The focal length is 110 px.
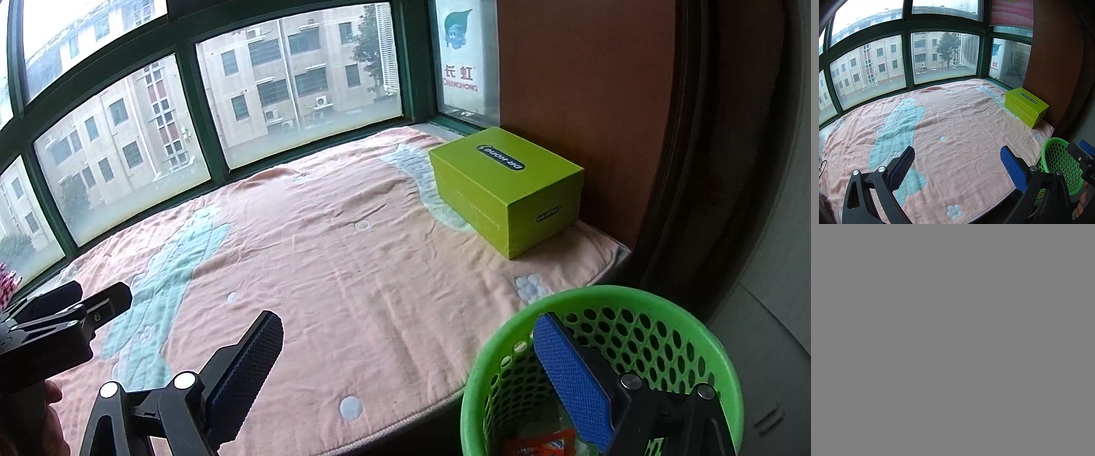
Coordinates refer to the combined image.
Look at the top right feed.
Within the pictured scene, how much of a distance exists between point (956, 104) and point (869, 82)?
601 mm

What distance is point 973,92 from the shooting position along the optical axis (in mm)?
643

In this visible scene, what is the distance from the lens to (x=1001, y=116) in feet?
1.515

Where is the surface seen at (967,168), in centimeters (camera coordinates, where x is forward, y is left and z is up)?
(27.0, -2.9, -14.3)

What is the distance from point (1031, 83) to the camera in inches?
18.08

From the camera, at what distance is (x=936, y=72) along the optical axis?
2.403 feet

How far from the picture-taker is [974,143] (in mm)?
342

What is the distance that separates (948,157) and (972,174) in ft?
0.288

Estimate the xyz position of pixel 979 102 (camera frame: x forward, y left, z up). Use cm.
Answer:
(54.3, -11.9, 7.5)

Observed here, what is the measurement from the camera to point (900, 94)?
611 millimetres

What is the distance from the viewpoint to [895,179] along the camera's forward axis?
6.4cm

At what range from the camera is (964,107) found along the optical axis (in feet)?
1.660

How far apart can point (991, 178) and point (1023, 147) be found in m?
0.177

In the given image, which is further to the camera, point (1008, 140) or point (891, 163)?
point (1008, 140)

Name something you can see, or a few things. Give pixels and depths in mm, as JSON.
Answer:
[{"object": "pink blanket", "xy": [957, 120], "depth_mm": 432}]

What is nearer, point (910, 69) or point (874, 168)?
point (874, 168)

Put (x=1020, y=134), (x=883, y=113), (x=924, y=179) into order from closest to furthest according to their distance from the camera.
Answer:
(x=924, y=179) < (x=1020, y=134) < (x=883, y=113)

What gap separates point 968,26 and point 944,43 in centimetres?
22.7
